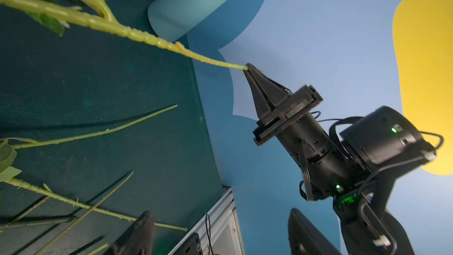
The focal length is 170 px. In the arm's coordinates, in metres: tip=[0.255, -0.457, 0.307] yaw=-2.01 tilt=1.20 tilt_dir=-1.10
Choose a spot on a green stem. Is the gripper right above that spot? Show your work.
Green stem: pixel (107, 131)
Spot straight below the gripper: (51, 197)
Gap right in the image ≈ 0.047 m
Gap up in the image ≈ 0.098 m
Image right, in the arm's axes = (cos(yaw), sin(yaw)) = (cos(-2.01), sin(-2.01)) = (-0.425, -0.905)
Image up, in the arm's axes = (-sin(yaw), cos(yaw)) = (0.905, -0.425)
Move = gap right × image right + gap up × image up = 0.047 × (-0.425, -0.905) + 0.098 × (0.905, -0.425) = (0.069, -0.084) m
Goal = tip + move = (0.255, -0.457) + (0.069, -0.084) = (0.324, -0.541) m
Distance to move = √(0.069² + (-0.084)²) = 0.109 m
Lined up (within 0.02 m)? 0.109 ≥ 0.02, so no
